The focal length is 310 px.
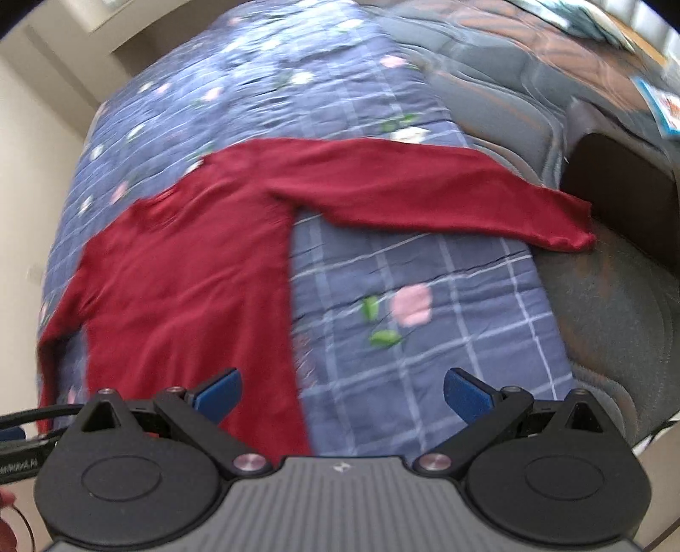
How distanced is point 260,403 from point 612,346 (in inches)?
15.99

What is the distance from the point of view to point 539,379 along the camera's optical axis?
24.8cm

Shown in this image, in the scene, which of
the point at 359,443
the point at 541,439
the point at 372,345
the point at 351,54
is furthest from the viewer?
the point at 351,54

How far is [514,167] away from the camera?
37.0cm

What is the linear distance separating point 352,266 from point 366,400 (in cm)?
14.1

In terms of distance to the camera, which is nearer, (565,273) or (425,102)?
(565,273)

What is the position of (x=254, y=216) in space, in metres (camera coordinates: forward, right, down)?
(0.377, -0.112, -0.099)

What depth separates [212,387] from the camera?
0.103 m

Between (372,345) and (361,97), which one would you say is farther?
(361,97)

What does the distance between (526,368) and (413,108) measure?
37.6 cm

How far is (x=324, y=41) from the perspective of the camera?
51.4 cm

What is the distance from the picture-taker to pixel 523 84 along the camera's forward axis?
0.421 m

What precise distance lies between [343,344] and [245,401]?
12.0 centimetres

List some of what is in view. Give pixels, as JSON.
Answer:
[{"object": "grey padded cover", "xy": [616, 319]}]

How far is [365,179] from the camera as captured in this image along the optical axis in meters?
0.359

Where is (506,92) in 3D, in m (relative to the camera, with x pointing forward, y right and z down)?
(0.420, 0.289, -0.360)

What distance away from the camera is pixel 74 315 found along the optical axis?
1.399 ft

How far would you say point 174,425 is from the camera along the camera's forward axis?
2.70 inches
